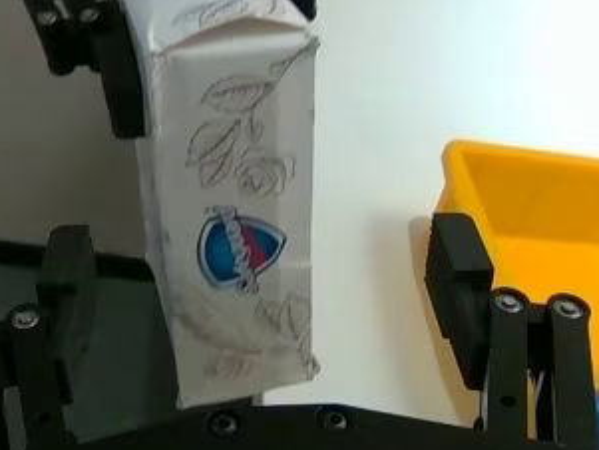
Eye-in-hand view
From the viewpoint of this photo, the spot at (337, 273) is 49.8 centimetres away.
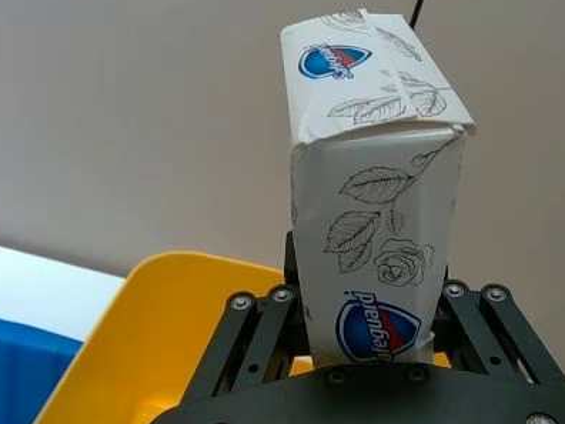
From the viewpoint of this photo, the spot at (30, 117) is 42.6 centimetres away.
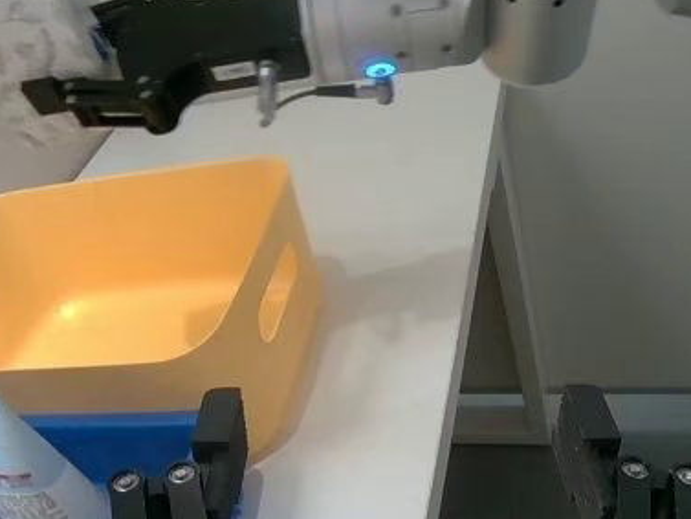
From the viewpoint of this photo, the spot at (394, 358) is 52.9 centimetres away.
